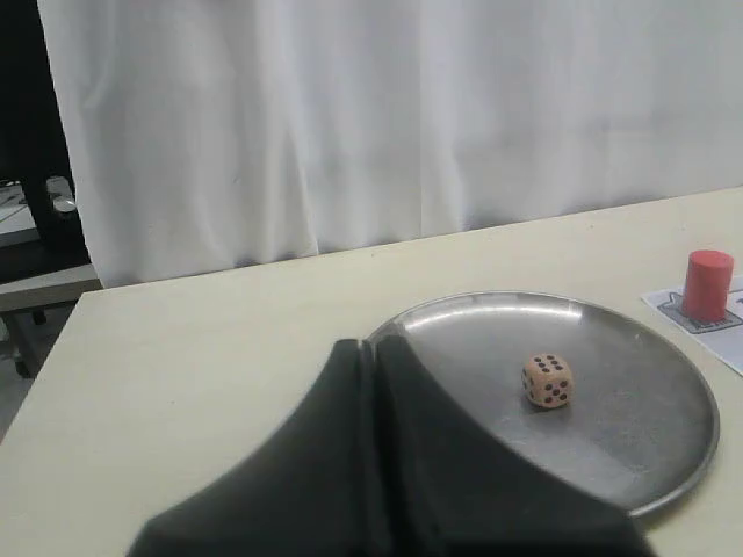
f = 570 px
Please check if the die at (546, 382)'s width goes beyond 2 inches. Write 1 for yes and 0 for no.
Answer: 0
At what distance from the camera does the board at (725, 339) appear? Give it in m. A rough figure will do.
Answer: ~0.48 meters
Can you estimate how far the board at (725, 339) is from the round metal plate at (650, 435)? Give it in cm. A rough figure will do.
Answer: ~16 centimeters
